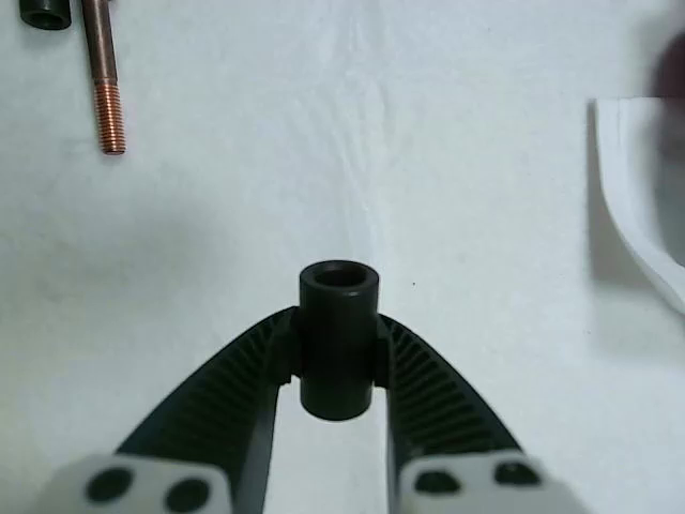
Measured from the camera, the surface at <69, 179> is 7.9 inches away.
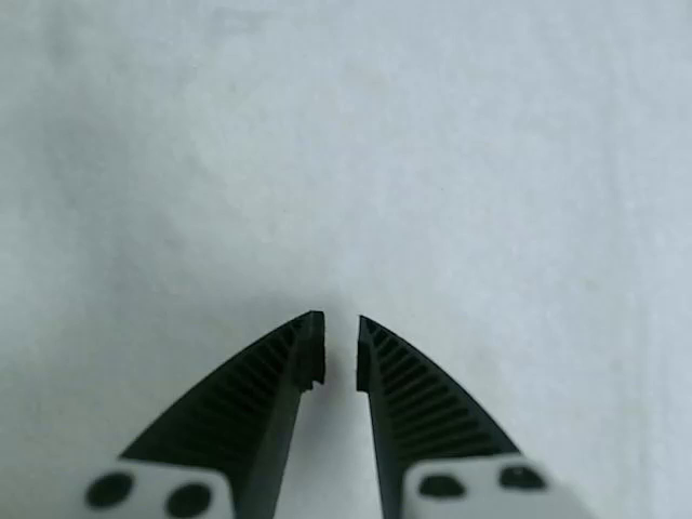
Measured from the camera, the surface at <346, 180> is 7.1 inches away.
